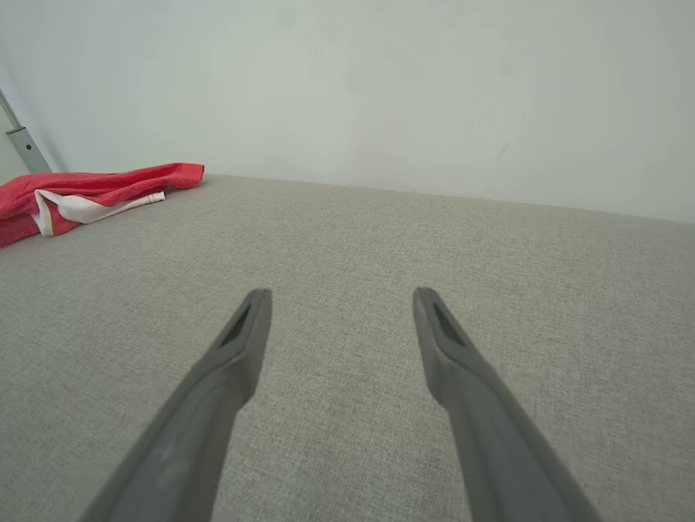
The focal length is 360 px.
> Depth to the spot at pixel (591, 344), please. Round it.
~19 cm
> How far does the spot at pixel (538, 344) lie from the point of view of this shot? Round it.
~20 cm
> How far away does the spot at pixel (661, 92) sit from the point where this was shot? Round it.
~36 cm
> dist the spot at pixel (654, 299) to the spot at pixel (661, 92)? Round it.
~29 cm
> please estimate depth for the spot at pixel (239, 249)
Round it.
~30 cm
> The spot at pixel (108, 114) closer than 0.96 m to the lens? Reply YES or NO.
YES
